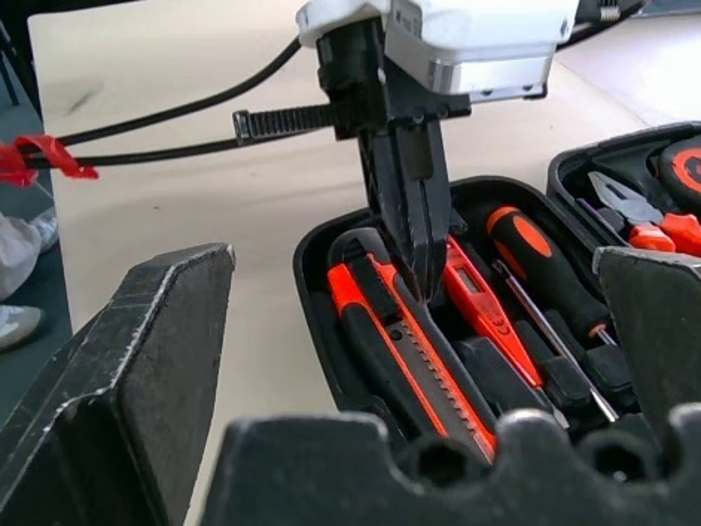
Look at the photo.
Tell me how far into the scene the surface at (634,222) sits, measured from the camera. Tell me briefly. The estimated depth of the surface at (634,222) from the camera is 28.6 cm.
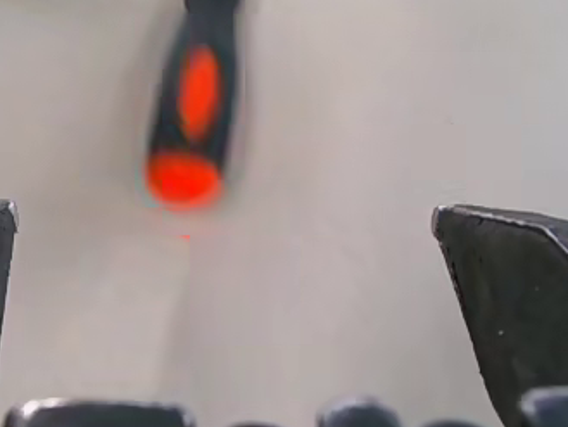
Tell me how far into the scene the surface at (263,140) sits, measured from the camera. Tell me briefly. The estimated depth of the surface at (263,140) from the camera is 21.6 cm.
